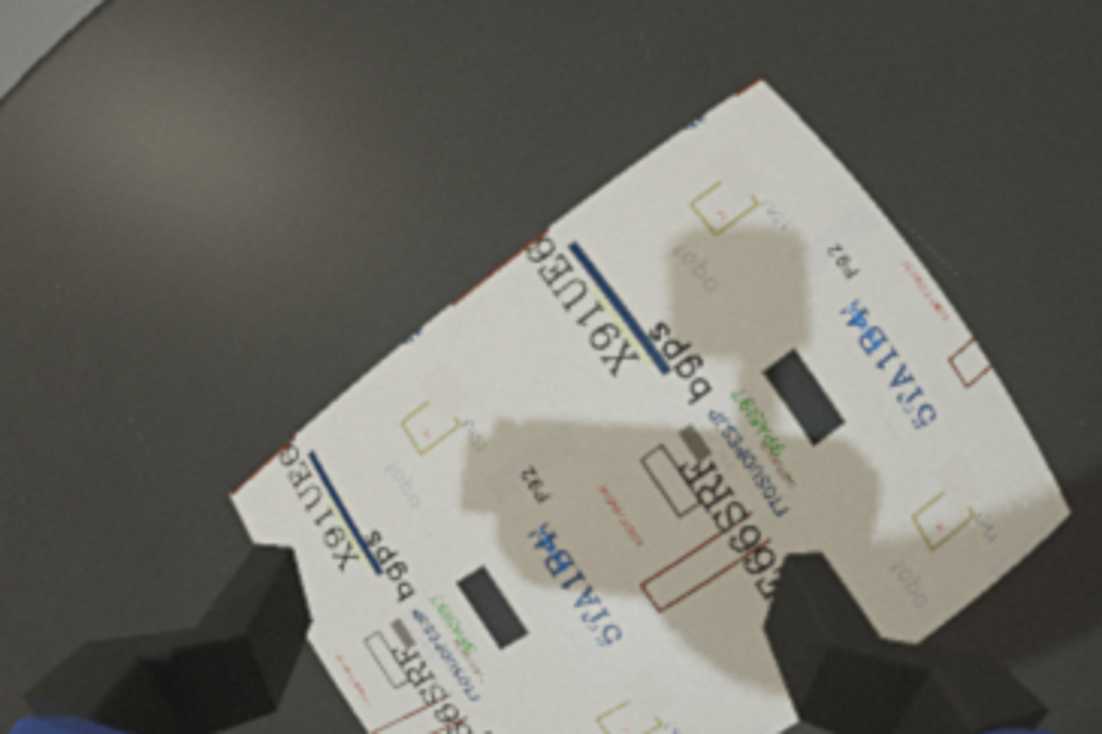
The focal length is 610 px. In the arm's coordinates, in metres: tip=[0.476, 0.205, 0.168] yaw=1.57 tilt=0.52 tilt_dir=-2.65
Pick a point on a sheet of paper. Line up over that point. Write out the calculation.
Sheet of paper: at (650, 472)
Spot straight below the gripper: (622, 515)
Error right in the image ≈ 0.010 m
Error up in the image ≈ 0.016 m
Image right, in the arm's axes = (cos(yaw), sin(yaw)) = (cos(1.57), sin(1.57)) = (0.001, 1.000)
Image up, in the arm's axes = (-sin(yaw), cos(yaw)) = (-1.000, 0.001)
Move = error right × image right + error up × image up = 0.010 × (0.001, 1.000) + 0.016 × (-1.000, 0.001) = (-0.016, 0.010) m
Target = tip + move = (0.476, 0.205) + (-0.016, 0.010) = (0.460, 0.215) m
Length of the move = √((-0.016)² + 0.010²) = 0.019 m
Already lined up (within 0.02 m)? 0.019 < 0.02, so yes
